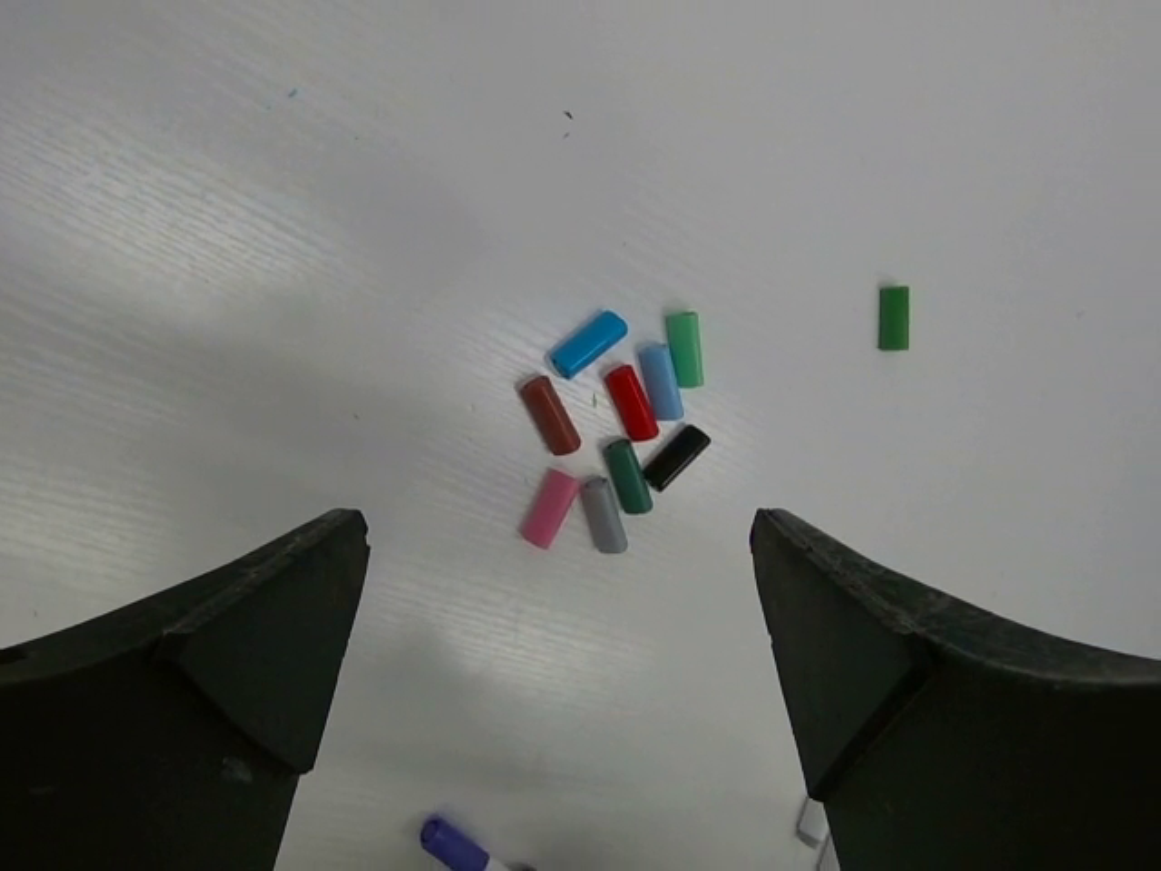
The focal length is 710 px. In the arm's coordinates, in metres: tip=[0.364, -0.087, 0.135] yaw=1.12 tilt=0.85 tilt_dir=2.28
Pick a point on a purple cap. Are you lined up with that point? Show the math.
Purple cap: pixel (441, 839)
Where the gripper would land if lowered straight down: (433, 453)
Offset right in the picture ≈ -0.002 m
Offset up in the picture ≈ -0.156 m
Picture right, in the arm's axes = (cos(yaw), sin(yaw)) = (cos(1.12), sin(1.12)) = (0.436, 0.900)
Picture up, in the arm's axes = (-sin(yaw), cos(yaw)) = (-0.900, 0.436)
Move = offset right × picture right + offset up × picture up = -0.002 × (0.436, 0.900) + (-0.156) × (-0.900, 0.436) = (0.140, -0.070) m
New position = tip + move = (0.364, -0.087) + (0.140, -0.070) = (0.504, -0.157) m
Length of the move = √(0.140² + (-0.070)²) = 0.157 m
Lined up (within 0.02 m)? 0.157 ≥ 0.02, so no
